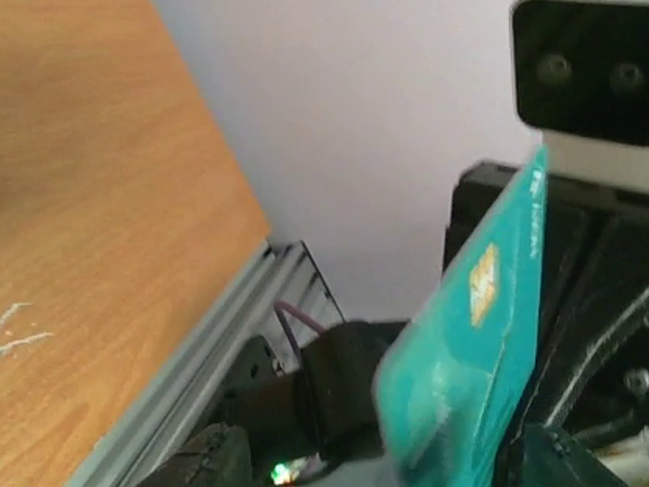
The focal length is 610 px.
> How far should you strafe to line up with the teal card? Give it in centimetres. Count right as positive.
1
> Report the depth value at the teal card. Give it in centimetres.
9
